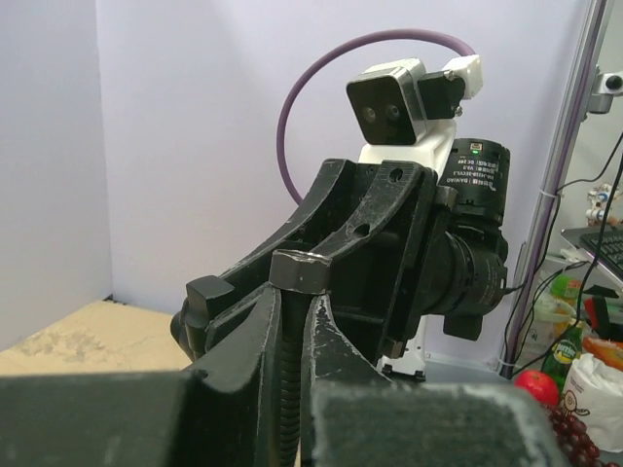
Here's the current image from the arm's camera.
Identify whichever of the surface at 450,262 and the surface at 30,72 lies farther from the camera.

The surface at 30,72.

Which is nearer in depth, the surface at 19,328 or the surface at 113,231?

The surface at 19,328.

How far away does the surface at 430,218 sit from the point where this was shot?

19 cm.

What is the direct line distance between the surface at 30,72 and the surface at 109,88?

19 cm.

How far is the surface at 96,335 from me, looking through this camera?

86 cm.

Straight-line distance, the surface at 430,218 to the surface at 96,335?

90 cm.

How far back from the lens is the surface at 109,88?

92 cm.

